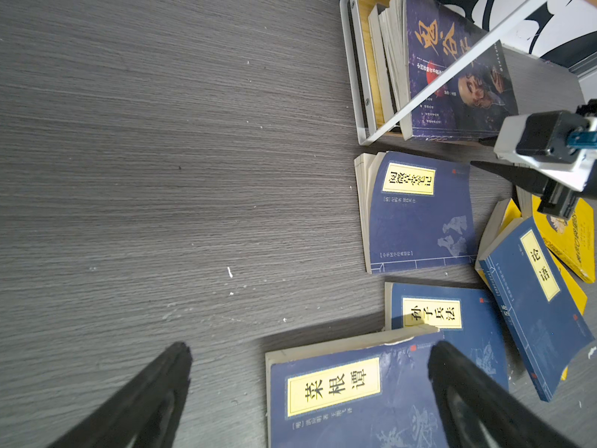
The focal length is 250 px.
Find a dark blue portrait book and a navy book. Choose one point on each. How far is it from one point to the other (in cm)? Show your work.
Dark blue portrait book: pixel (415, 200), depth ≈ 31.2 cm
Navy book: pixel (539, 310), depth ≈ 34.0 cm
Difference in the image plane ≈ 22.8 cm
Depth difference = 34.0 - 31.2 = 2.8 cm
Distance = √(difference in the image plane² + depth difference²) = √(22.8² + 2.8²) = 23.0 cm
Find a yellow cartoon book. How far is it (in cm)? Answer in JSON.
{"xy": [569, 237], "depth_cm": 43.3}
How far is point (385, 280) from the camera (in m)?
0.292
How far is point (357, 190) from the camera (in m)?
0.302
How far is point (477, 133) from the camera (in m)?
0.313
